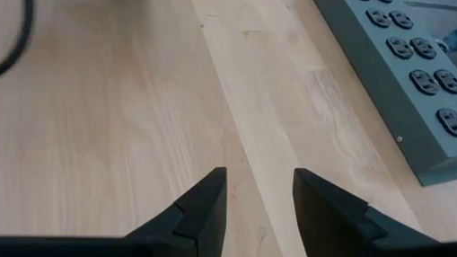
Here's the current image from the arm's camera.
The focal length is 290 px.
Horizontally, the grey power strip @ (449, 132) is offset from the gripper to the right.
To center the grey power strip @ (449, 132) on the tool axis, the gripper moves 19 centimeters to the right and 5 centimeters down.
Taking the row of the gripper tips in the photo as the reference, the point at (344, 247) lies below it.
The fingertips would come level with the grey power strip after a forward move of 16 centimeters.
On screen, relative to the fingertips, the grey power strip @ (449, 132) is higher.
